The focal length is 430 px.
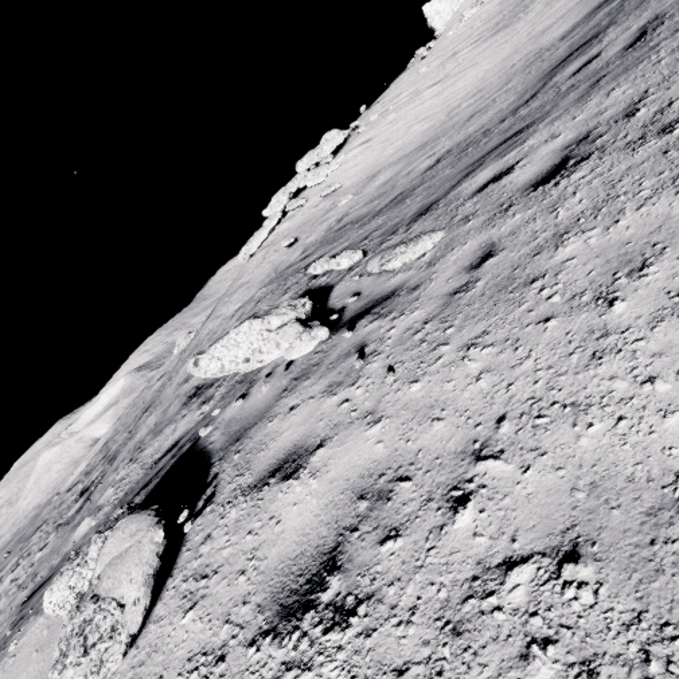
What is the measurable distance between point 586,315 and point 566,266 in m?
0.59

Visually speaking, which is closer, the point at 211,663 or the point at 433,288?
the point at 211,663

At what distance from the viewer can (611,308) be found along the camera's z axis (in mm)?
2168

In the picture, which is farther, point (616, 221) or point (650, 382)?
point (616, 221)

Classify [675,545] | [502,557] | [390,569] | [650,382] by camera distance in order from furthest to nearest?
[390,569] > [650,382] > [502,557] > [675,545]

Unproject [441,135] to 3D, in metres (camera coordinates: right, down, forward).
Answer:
(2.85, -5.70, 11.63)

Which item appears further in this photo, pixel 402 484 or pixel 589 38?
pixel 589 38

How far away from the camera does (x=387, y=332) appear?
374cm

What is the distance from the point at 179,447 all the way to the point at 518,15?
939 inches

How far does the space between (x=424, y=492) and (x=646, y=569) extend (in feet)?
3.13

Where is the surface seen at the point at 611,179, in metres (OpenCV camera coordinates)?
(2.12, -1.25, 3.21)

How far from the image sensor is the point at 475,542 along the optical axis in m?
1.74

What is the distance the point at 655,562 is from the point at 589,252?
1.96m

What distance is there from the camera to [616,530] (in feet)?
4.71

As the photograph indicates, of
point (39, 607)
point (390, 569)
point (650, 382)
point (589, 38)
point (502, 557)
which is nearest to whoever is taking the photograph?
point (502, 557)

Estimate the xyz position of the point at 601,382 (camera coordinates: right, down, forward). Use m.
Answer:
(1.18, 0.19, 1.89)

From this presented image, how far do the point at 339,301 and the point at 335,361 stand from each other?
1523 millimetres

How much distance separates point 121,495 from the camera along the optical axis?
679 centimetres

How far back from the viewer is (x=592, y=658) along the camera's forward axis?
4.09 ft

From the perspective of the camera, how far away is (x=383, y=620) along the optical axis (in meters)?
1.76

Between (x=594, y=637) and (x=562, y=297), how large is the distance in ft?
5.79

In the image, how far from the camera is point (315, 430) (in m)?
3.25

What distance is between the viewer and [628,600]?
50.5 inches
